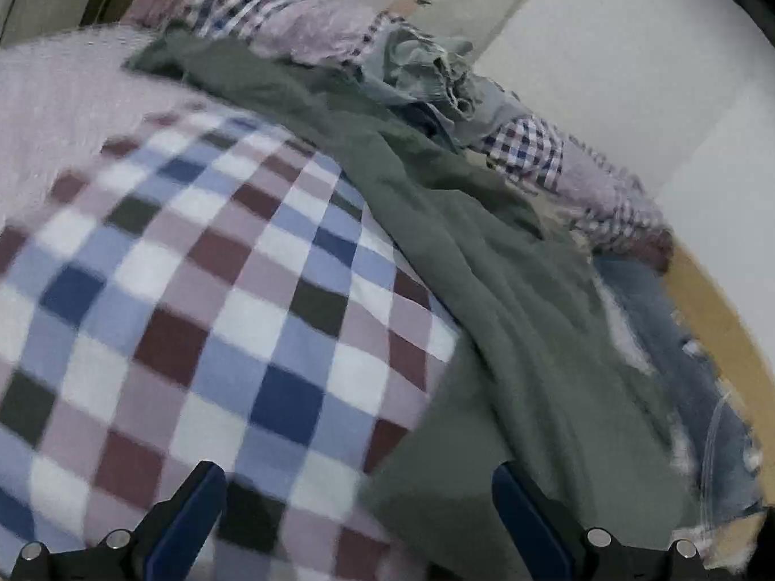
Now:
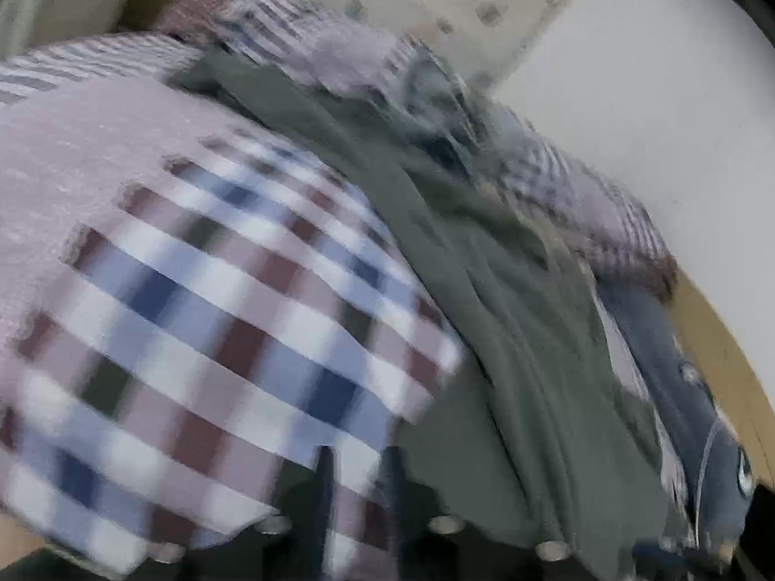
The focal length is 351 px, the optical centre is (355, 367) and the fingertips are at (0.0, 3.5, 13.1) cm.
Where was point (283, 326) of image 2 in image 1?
[232, 321]
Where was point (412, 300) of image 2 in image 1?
[393, 276]
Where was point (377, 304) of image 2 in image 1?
[349, 284]
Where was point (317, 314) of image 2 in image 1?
[275, 303]
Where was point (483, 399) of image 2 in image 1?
[481, 387]
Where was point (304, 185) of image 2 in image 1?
[266, 157]
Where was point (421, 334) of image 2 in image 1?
[405, 316]
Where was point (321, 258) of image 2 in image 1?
[283, 236]
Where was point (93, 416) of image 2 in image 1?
[13, 442]
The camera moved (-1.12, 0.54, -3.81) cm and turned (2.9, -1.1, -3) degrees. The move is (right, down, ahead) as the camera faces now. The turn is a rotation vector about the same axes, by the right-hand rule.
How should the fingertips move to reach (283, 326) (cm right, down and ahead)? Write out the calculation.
In image 1: (232, 321)
Lens distortion: too large to triangulate
Depth ≈ 18.0 cm
Right of the camera = (x - centre x) · depth / focal length = (283 - 355) · 18.0 / 351 = -3.7 cm
Down from the camera = (y - centre y) · depth / focal length = (326 - 367) · 18.0 / 351 = -2.1 cm
Offset = (right, down, depth) - fingertips = (-3.7, -2.1, 18.0) - (0.0, 3.5, 13.1) = (-3.7, -5.6, 4.9) cm
Between the fingers? no
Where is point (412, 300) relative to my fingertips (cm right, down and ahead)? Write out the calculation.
In image 1: (393, 276)
Lens distortion: small
Without the rotation = (393, 276) rotated by (-2.9, 1.1, 3) degrees = (404, 297)
Parallax in x = 404 - 412 = -8 px, too small to triangulate
Depth ≈ 24.8 cm
Right of the camera = (x - centre x) · depth / focal length = (412 - 355) · 24.8 / 351 = 4.0 cm
Down from the camera = (y - centre y) · depth / focal length = (300 - 367) · 24.8 / 351 = -4.7 cm
Offset = (right, down, depth) - fingertips = (4.0, -4.7, 24.8) - (0.0, 3.5, 13.1) = (4.0, -8.2, 11.7) cm
Between the fingers? no
